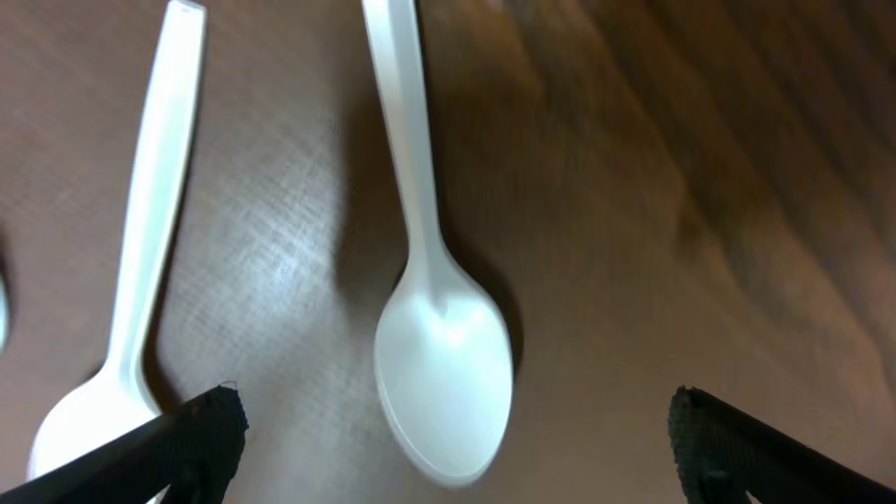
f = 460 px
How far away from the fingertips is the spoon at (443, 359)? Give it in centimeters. ~3.3 cm.
